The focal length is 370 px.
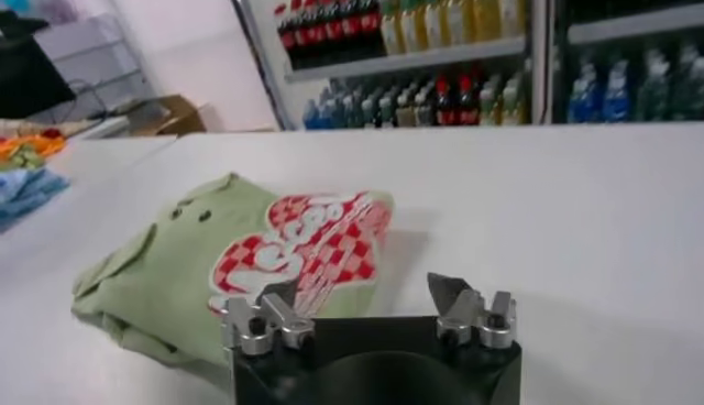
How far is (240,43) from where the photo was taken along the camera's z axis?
2.24m

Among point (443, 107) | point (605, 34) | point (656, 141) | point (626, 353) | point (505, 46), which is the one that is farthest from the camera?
point (443, 107)

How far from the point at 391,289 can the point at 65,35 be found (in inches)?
129.59

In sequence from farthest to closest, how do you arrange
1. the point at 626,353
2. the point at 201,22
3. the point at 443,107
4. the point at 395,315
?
the point at 201,22
the point at 443,107
the point at 395,315
the point at 626,353

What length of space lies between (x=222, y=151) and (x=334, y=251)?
0.45 meters

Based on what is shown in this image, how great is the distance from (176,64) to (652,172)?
2930mm

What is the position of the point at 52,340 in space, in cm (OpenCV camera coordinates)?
(-28.9, 12.7, 34.4)

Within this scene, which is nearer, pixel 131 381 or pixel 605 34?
pixel 131 381

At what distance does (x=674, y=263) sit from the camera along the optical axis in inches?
9.11

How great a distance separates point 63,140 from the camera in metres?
1.15

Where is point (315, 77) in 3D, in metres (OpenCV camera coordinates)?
(-0.155, -0.488, 1.377)

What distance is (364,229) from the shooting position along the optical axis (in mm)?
293

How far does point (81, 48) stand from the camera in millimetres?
2600

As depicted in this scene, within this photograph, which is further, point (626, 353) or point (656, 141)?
point (656, 141)

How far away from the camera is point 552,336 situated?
0.21m

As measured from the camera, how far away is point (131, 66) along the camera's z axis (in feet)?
9.08

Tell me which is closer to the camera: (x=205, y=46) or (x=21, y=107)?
(x=21, y=107)

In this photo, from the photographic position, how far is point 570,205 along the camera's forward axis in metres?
0.30

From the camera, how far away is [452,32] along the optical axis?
107.8 centimetres

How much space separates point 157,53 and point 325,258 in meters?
2.97

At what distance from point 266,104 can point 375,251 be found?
7.722 feet

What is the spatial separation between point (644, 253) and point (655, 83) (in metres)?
0.93

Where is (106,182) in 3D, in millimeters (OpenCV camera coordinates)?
(-487, -48, 705)
